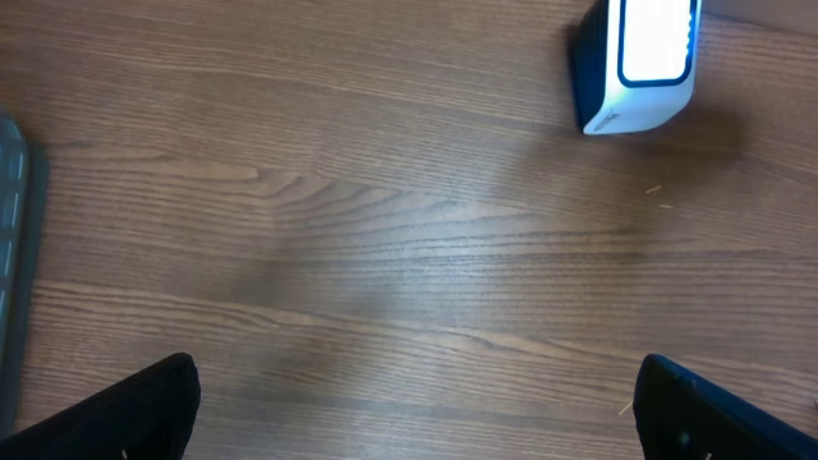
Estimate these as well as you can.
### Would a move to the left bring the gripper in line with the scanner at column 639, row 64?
No

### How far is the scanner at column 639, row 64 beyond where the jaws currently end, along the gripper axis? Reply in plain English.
To be level with the scanner at column 639, row 64, the gripper must still advance 322 millimetres.

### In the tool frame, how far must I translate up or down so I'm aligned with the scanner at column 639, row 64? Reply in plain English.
The gripper's vertical error to the scanner at column 639, row 64, expressed in its own frame, is 45 millimetres up.

